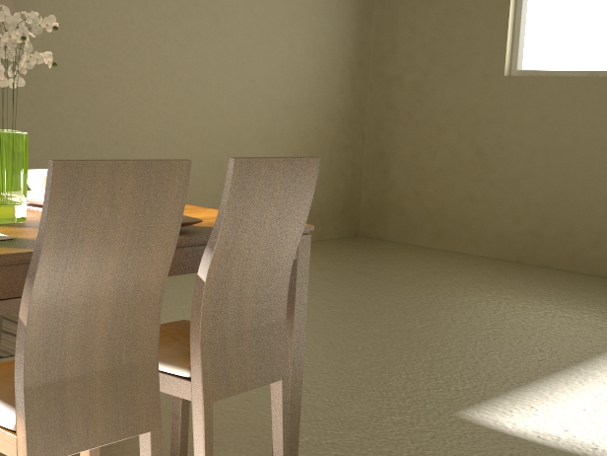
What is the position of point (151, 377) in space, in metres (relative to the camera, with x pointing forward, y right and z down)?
(2.00, -0.35, 0.34)

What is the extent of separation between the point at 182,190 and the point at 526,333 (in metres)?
3.40

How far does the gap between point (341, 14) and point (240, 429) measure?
533 centimetres

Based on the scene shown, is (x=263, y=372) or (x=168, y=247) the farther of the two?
(x=263, y=372)

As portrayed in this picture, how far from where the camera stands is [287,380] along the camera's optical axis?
248 cm

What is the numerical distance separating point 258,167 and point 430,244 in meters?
5.85

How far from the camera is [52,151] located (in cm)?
563

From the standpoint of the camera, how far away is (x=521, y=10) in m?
7.28

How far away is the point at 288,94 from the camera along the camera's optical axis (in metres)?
7.33

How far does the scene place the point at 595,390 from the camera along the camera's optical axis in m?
3.90

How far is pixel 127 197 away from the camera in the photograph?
180 cm

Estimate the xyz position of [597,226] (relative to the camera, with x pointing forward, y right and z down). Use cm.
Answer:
(690, 228, -1)

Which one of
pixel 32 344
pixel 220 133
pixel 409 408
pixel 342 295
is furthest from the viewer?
pixel 220 133

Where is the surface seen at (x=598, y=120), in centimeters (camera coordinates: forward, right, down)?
(684, 227, -83)

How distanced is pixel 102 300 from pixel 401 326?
10.4 ft

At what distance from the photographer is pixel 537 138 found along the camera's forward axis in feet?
23.5

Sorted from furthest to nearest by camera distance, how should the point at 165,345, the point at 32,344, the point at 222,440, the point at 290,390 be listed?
the point at 222,440
the point at 290,390
the point at 165,345
the point at 32,344

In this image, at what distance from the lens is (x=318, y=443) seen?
3055mm

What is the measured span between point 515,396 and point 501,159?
3.93 m

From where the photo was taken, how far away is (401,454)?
301cm

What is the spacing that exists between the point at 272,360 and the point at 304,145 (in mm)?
5272

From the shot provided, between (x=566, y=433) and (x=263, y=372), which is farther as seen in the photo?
(x=566, y=433)

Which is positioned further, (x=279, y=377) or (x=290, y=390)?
(x=290, y=390)
